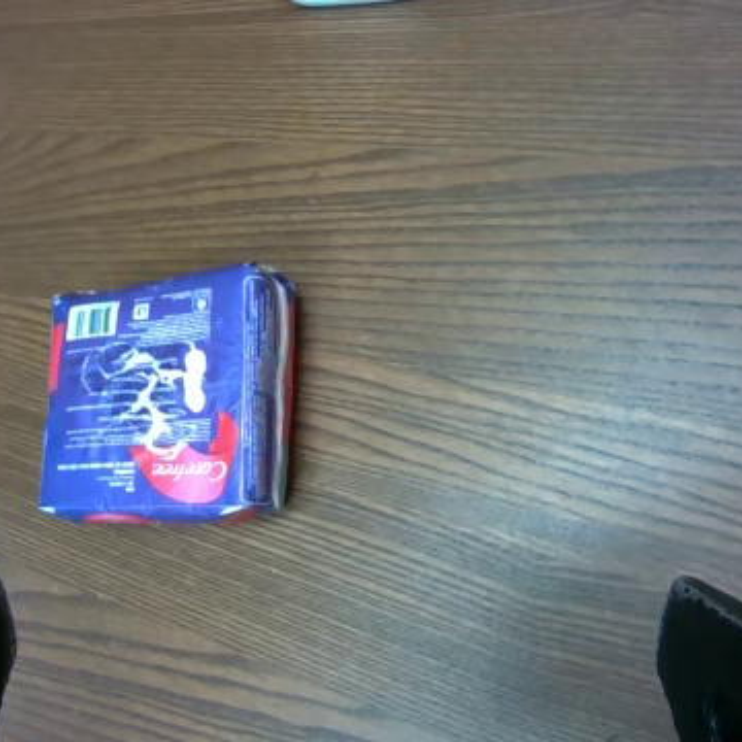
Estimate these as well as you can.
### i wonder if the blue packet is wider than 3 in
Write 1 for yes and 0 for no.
1

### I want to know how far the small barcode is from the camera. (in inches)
13.7 in

